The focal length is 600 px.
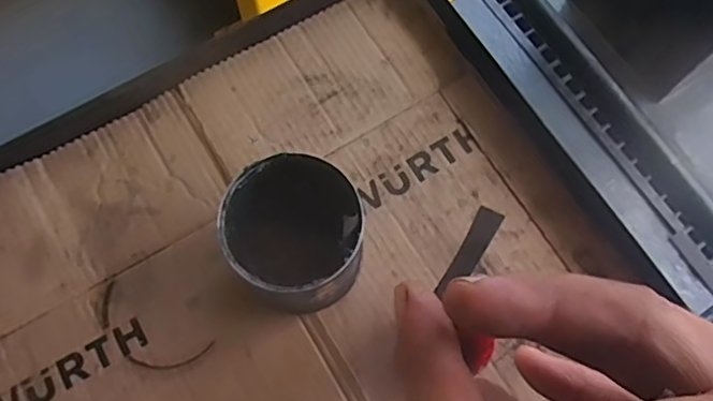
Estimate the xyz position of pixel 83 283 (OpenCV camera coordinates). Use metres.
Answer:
(-0.225, 0.069, 0.496)

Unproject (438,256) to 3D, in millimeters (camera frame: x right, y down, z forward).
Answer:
(69, 47, 504)

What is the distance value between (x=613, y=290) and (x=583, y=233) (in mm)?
365

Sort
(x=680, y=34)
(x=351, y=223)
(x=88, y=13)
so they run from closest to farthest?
(x=351, y=223), (x=680, y=34), (x=88, y=13)

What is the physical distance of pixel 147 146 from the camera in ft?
1.741

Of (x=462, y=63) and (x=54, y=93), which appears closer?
(x=462, y=63)

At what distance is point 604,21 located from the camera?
139.2 cm

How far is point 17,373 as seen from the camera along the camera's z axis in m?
0.477

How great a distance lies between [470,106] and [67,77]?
5.064ft

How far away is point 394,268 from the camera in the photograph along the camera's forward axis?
49.8cm

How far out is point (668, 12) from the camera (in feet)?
4.047

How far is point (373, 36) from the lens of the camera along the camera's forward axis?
560 mm

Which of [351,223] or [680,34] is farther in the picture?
[680,34]

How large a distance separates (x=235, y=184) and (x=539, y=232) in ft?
0.835

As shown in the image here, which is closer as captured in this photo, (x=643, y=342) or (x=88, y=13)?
(x=643, y=342)

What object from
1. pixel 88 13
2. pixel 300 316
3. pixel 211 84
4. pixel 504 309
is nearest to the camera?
pixel 504 309

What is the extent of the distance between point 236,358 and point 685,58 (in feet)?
3.886

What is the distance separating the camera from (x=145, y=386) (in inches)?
18.68

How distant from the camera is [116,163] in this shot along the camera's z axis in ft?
1.721

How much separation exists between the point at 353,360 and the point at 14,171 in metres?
0.330

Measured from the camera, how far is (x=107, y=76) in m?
1.793

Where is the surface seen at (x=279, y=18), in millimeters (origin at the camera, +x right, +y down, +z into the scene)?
(-72, -170, 561)

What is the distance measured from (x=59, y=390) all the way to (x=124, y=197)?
16.2 centimetres
